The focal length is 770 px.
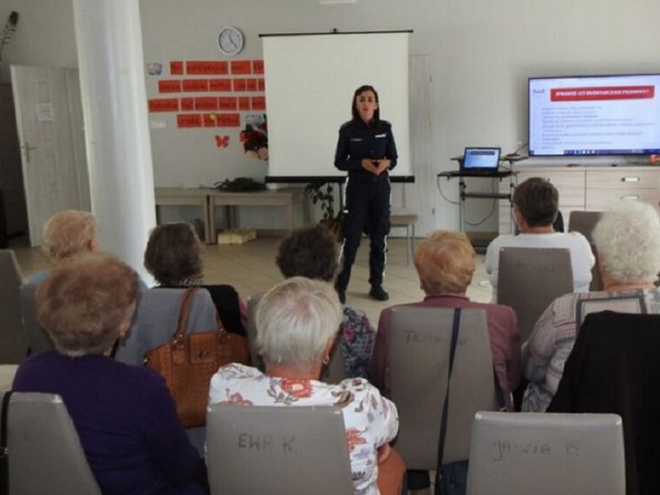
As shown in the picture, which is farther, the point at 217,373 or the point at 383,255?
the point at 383,255

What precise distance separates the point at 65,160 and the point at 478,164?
15.9ft

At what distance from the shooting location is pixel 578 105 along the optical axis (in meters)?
7.41

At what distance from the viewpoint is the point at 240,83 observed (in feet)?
27.7

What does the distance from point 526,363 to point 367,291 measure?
3.71m

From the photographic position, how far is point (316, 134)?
7759mm

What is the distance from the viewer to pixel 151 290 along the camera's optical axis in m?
2.62

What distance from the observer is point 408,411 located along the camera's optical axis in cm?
247

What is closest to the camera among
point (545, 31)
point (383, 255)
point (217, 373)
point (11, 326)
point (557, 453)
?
point (557, 453)

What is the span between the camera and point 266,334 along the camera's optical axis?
72.9 inches

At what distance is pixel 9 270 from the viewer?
3.66 metres

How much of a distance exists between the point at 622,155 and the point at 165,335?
6.11 m

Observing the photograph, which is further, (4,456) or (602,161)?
(602,161)

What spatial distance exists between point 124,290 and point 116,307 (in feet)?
0.21

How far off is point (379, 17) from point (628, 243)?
6134 mm

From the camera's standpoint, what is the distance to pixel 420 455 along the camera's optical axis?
250 centimetres

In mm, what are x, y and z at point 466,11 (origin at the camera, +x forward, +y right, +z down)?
(7742, 1380, -2380)

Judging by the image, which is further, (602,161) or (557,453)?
(602,161)

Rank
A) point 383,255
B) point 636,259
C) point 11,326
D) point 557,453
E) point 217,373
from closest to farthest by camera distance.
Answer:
point 557,453 < point 217,373 < point 636,259 < point 11,326 < point 383,255

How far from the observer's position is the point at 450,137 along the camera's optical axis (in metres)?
8.06

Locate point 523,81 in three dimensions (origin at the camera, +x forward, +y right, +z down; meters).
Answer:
(7.75, 1.95, -1.67)

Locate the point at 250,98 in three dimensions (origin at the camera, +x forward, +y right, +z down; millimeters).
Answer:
(8458, -880, -1644)

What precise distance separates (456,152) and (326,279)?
5.54 metres
